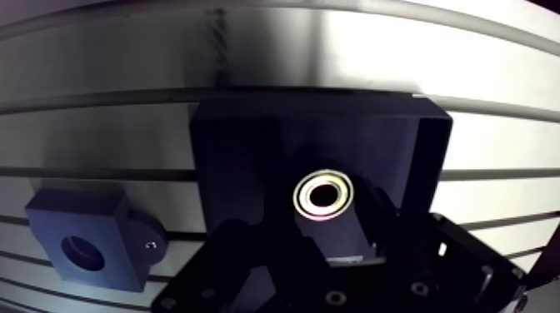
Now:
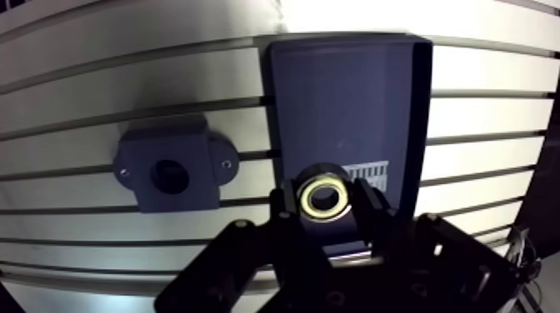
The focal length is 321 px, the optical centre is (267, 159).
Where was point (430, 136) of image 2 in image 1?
hidden
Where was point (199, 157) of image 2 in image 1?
[113, 241]
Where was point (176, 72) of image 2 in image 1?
[84, 129]
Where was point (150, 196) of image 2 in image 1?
[67, 267]
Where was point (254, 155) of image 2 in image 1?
[187, 236]
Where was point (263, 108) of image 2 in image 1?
[195, 184]
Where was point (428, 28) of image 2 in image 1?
[445, 90]
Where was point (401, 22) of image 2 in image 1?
[407, 78]
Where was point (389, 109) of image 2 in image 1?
hidden
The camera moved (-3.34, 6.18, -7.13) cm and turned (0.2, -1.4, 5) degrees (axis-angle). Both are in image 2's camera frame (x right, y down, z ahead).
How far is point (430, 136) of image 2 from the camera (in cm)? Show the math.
In image 1: hidden, so can't triangulate
Depth by eye ≈ 28.2 cm
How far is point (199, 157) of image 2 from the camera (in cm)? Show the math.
In image 1: (113, 241)
Lens distortion: too large to triangulate
Depth by eye ≈ 25.4 cm
